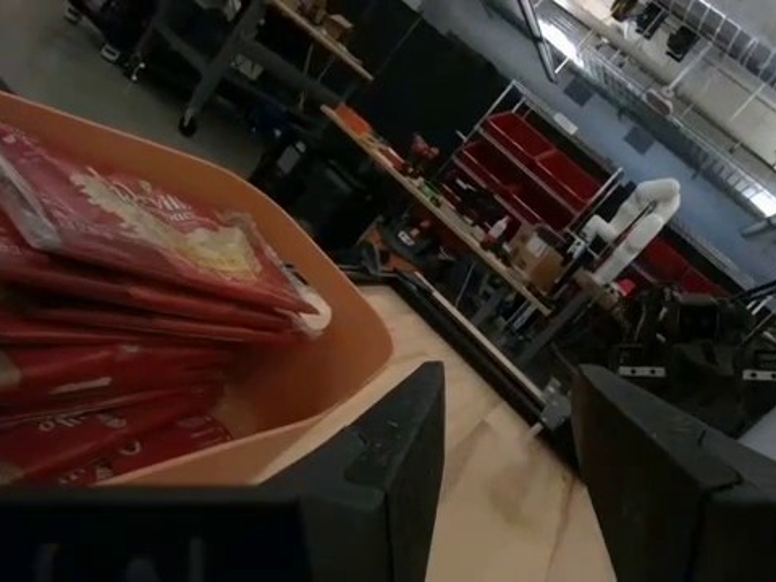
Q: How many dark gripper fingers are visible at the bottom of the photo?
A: Two dark gripper fingers are visible.
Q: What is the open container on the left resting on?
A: It is resting on a light wooden tabletop.
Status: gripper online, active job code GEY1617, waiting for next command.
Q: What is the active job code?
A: The active job code is GEY1617.
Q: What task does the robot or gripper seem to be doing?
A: It seems to be picking up or placing flat red packages in a bin.
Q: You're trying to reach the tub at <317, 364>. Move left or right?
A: left
